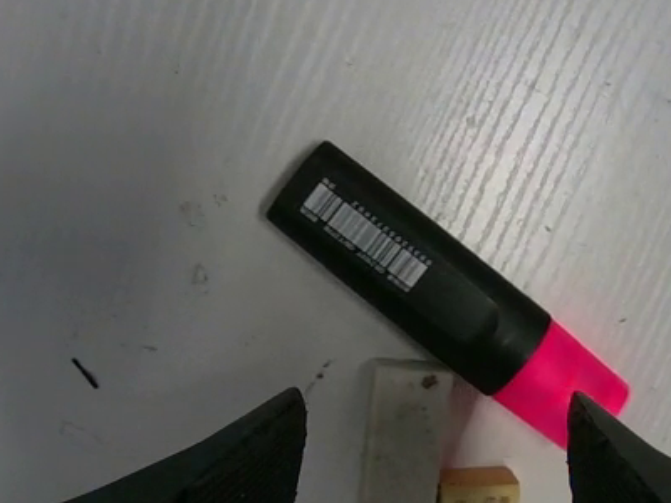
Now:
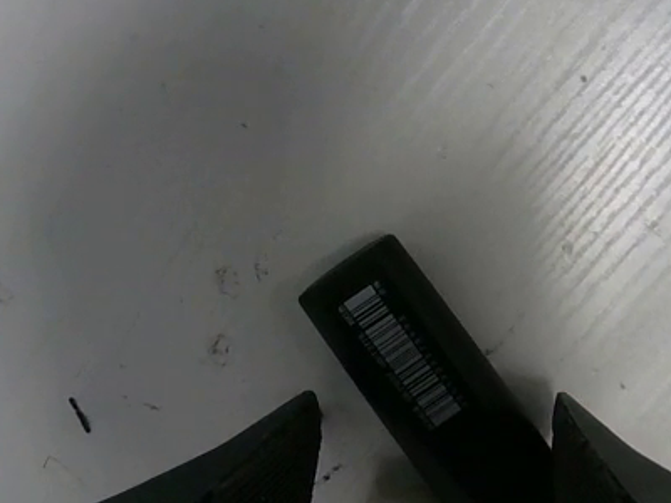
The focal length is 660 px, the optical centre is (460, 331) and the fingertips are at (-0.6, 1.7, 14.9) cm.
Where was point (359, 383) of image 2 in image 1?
[334, 270]
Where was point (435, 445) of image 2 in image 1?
[414, 303]
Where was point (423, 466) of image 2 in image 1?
[409, 325]
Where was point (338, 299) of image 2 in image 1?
[297, 202]
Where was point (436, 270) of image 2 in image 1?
[372, 166]
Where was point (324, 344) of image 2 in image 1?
[296, 247]
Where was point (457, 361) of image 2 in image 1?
[413, 230]
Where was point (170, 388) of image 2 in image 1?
[163, 326]
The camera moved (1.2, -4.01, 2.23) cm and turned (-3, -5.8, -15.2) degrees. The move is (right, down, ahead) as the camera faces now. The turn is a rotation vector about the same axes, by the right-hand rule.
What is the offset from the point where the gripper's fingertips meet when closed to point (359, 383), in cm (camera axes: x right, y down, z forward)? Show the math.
Same point in image 1: (334, 270)
Lens distortion: small
Without the rotation = (334, 270) rotated by (3, 5.8, 15.2) degrees = (425, 214)
Disparity in y = 214 - 383 = -169 px
Pixels from centre = 214 - 331 = -117 px
Depth = (focal length * move down - pixels from centre * move ahead) / disparity = (660 * (-4.01) - (-117) * 2.23) / (-169) = (-2646.6 - (-260.91)) / (-169) = -2385.69 / (-169) = 14.1 cm
Right of the camera = (x - centre x) * depth / focal length = (359 - 460) * 14.1 / 660 = -2.2 cm
Down from the camera = (y - centre y) * depth / focal length = (383 - 331) * 14.1 / 660 = 1.1 cm
Offset = (right, down, depth) - fingertips = (-2.2, 1.1, 14.1) - (-0.6, 1.7, 14.9) = (-1.6, -0.6, -0.8) cm
Would the fingertips close on that exact spot? yes
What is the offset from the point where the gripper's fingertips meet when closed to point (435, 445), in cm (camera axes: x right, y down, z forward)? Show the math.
Same point in image 1: (414, 303)
Lens distortion: small
Without the rotation = (414, 303) rotated by (3, 5.8, 15.2) degrees = (494, 266)
Disparity in y = 266 - 445 = -179 px
Pixels from centre = 266 - 331 = -65 px
Depth = (focal length * move down - pixels from centre * move ahead) / disparity = (660 * (-4.01) - (-65) * 2.23) / (-179) = (-2646.6 - (-144.95)) / (-179) = -2501.65 / (-179) = 14.0 cm
Right of the camera = (x - centre x) * depth / focal length = (435 - 460) * 14.0 / 660 = -0.5 cm
Down from the camera = (y - centre y) * depth / focal length = (445 - 331) * 14.0 / 660 = 2.4 cm
Offset = (right, down, depth) - fingertips = (-0.5, 2.4, 14.0) - (-0.6, 1.7, 14.9) = (0.1, 0.7, -0.9) cm
Would the fingertips close on that exact spot? yes
